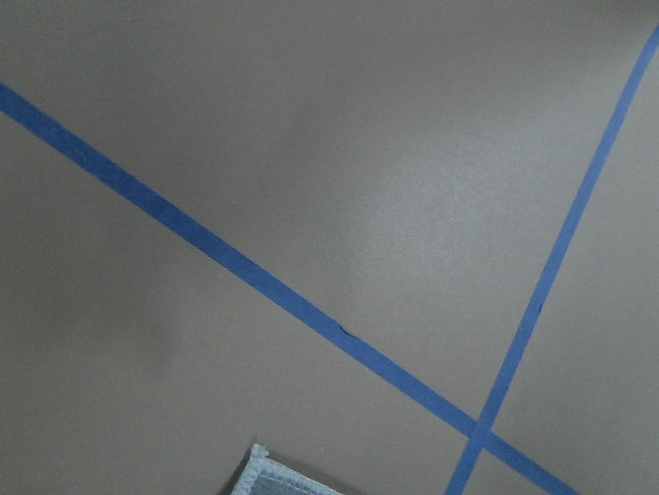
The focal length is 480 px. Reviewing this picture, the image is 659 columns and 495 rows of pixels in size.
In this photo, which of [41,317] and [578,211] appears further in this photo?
[578,211]

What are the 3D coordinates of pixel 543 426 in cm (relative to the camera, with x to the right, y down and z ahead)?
(12.4, 10.3, 27.7)

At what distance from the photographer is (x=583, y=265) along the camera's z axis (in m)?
0.303

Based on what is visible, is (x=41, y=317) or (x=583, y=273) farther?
(x=583, y=273)

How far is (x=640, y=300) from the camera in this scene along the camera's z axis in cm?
31.7

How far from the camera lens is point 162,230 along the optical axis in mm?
217

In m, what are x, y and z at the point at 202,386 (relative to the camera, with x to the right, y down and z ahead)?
(-0.057, 0.062, 0.215)

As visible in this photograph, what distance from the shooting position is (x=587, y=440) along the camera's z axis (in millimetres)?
287

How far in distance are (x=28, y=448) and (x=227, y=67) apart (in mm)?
189

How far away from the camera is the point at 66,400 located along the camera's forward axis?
7.72 inches

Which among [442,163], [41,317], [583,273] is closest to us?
[41,317]

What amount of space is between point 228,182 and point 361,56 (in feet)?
0.348

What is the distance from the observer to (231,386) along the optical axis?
220mm

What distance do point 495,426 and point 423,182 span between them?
14.2cm

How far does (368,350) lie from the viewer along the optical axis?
24.6 cm

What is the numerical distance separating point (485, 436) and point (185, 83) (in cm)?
24.2

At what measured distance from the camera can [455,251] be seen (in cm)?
27.2

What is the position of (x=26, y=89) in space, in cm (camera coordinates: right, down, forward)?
(-13.0, -6.9, 20.5)

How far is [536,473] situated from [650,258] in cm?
16.7

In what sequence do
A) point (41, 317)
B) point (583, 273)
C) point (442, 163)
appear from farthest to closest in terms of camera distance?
point (583, 273)
point (442, 163)
point (41, 317)

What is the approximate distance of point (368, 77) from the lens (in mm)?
265

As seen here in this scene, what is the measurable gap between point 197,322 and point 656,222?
0.314m

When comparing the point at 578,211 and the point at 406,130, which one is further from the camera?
the point at 578,211
